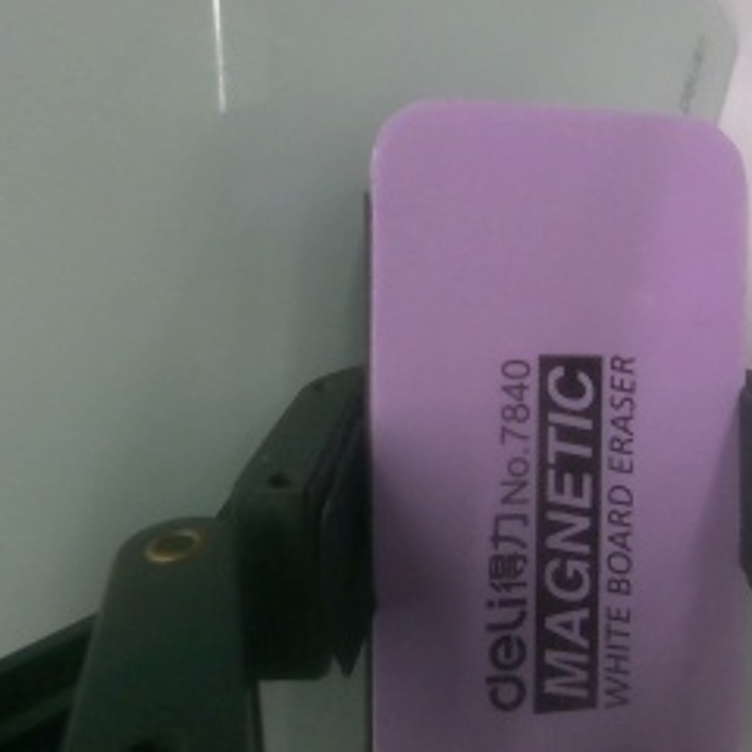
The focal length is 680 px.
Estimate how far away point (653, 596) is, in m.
0.081
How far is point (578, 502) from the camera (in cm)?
8.0
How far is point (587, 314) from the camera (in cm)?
8.1
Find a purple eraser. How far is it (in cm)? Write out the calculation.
Position in the image: (559, 214)
Endpoints: (371, 427), (734, 427)
Apparent size = 734 - 371 = 363 px
Real size ~ 4.4 cm
Distance = focal length * real size / apparent size = 680 * 4.4 / 363 = 8.2 cm
